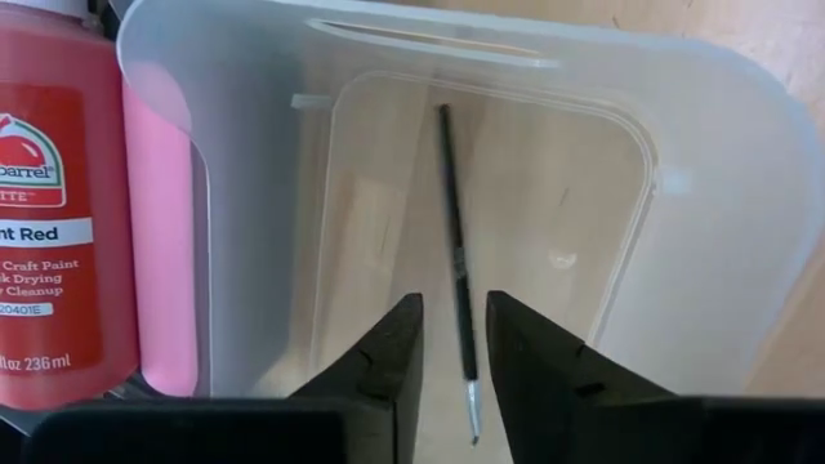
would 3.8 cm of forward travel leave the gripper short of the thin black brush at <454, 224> yes
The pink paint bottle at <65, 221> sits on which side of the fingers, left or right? left
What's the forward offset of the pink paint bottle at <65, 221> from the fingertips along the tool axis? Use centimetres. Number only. 3.5
